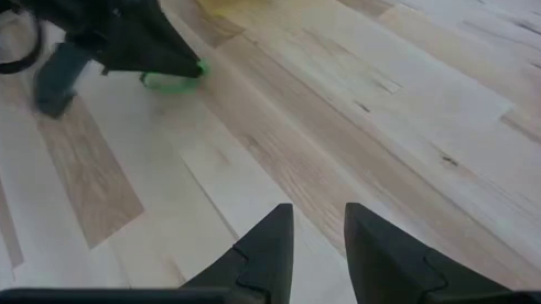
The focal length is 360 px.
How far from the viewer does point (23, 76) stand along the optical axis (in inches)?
15.54

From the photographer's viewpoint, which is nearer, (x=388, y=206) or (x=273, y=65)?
(x=388, y=206)

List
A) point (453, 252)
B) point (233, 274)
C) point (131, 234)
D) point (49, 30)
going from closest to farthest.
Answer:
1. point (233, 274)
2. point (453, 252)
3. point (131, 234)
4. point (49, 30)

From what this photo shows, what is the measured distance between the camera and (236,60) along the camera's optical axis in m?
0.346

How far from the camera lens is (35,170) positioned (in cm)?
31.6

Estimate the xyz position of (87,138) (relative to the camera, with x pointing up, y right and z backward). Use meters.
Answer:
(0.012, -0.163, -0.326)

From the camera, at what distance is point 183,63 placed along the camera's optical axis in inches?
12.14

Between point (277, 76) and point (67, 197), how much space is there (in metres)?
0.201

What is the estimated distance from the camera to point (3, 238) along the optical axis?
283mm

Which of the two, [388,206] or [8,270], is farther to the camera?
[8,270]

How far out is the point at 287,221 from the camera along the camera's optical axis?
91mm

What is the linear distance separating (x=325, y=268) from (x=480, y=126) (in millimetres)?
155

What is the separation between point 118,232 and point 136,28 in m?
0.154

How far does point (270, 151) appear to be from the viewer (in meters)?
0.280

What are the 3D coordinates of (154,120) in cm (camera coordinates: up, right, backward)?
(2.8, -10.2, -32.1)

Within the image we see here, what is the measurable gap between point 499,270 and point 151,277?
0.715 ft

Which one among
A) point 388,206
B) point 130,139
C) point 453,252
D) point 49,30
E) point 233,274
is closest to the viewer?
point 233,274

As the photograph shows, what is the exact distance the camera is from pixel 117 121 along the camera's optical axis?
0.330 meters

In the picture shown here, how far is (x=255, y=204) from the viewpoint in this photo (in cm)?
25.7

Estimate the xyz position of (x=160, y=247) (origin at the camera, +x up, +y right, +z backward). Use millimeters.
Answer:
(-67, -77, -253)

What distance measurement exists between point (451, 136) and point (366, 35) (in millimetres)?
129

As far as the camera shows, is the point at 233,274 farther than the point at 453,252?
No

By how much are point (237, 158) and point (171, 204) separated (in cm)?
6.0
